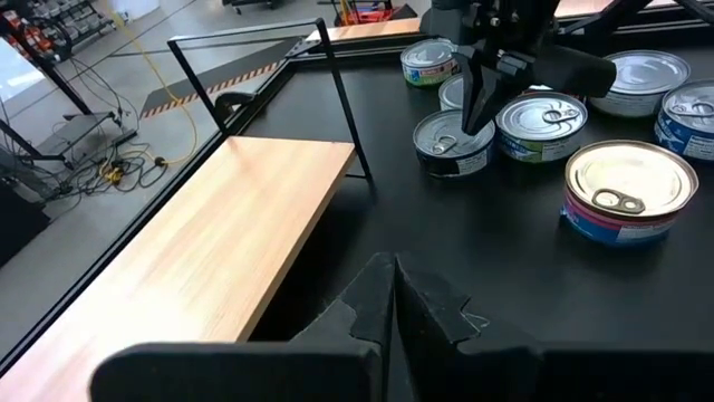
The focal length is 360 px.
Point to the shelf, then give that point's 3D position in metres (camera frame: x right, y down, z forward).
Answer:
(212,241), at (-0.143, 0.036, 0.350)

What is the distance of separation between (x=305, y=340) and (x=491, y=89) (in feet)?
1.070

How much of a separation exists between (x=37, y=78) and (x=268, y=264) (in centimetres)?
396.4

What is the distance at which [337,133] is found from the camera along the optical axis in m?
0.506

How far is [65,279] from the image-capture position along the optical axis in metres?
1.814

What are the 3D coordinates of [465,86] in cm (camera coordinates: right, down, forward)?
(10.4, -11.6, 35.6)

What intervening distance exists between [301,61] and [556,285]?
1.929 feet

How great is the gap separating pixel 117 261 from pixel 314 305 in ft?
0.693

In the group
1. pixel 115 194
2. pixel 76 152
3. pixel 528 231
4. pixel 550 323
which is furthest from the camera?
pixel 76 152

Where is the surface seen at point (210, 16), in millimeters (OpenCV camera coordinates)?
(-1904, -2390, 4552)

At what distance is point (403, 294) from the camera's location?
0.087 meters

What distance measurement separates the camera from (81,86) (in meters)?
3.362

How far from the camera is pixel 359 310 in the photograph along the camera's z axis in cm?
6.9

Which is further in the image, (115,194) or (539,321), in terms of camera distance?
(115,194)

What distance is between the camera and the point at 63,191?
2.459 meters

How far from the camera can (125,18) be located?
14.252 feet

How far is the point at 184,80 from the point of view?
3.268 metres

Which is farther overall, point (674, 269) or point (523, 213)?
point (523, 213)
